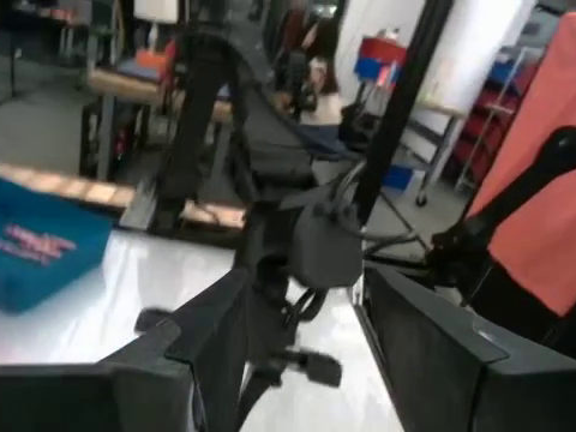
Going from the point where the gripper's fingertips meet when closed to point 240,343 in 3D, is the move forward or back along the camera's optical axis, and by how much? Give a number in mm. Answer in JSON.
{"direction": "back", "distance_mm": 22}

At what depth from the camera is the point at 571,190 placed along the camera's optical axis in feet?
5.988

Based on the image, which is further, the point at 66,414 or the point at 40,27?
the point at 40,27

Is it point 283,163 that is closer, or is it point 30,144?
point 283,163

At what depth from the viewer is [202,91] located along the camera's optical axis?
0.556 meters

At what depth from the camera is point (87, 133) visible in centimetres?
252.0

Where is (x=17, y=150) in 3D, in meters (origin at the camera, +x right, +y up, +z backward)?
(-1.894, 0.458, -2.636)

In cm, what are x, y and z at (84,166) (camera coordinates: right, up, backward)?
(-135.7, 33.2, -253.7)

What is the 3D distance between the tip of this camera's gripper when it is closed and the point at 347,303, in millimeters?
694

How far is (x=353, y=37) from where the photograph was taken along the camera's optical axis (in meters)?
4.288

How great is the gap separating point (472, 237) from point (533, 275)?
147.2 centimetres

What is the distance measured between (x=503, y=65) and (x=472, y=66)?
402 mm

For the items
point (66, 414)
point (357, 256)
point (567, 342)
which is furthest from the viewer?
point (567, 342)

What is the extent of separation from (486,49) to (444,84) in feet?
1.686

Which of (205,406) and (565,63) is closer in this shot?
(205,406)

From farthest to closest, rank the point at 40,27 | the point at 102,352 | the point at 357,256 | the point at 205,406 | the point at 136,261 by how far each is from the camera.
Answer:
the point at 40,27
the point at 136,261
the point at 102,352
the point at 357,256
the point at 205,406

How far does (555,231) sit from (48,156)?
3143mm

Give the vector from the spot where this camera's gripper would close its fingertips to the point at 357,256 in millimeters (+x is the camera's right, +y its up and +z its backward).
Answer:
(52, -14, -221)

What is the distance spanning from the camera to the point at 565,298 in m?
1.773

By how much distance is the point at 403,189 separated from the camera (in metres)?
4.555

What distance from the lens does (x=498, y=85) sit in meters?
4.381

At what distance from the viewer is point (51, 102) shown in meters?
3.800

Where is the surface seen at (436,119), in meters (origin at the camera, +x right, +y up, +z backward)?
(1.577, 1.029, -4.200)

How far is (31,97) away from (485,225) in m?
4.315

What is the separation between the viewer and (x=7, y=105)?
3.370 meters

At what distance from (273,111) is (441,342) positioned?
1.261ft

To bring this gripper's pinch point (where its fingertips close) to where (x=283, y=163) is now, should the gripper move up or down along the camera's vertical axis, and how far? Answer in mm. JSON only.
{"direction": "up", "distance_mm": 74}
